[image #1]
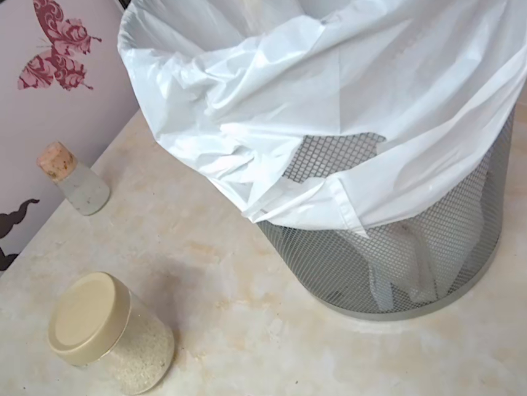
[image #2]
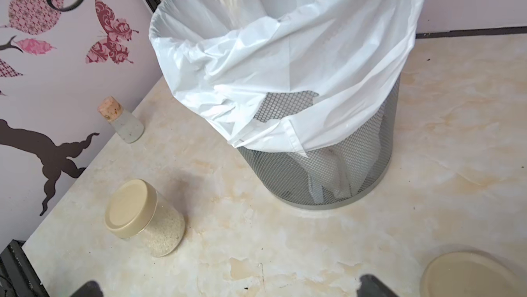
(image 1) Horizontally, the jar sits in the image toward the left.
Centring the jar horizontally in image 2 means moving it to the right.
